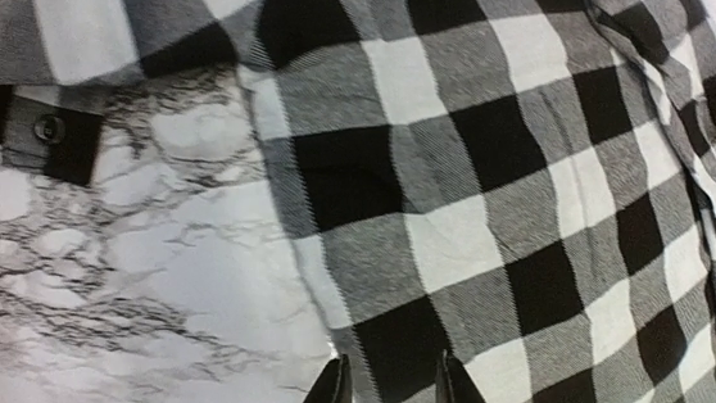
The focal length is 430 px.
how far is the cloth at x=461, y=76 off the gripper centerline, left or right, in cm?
right 3.1 cm
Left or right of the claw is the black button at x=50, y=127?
left
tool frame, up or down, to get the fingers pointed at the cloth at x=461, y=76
up
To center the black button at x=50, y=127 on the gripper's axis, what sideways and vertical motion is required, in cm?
left 13.8 cm, up 3.9 cm
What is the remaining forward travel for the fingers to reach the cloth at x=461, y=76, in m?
0.129 m
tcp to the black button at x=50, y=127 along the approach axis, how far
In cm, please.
6.6 cm
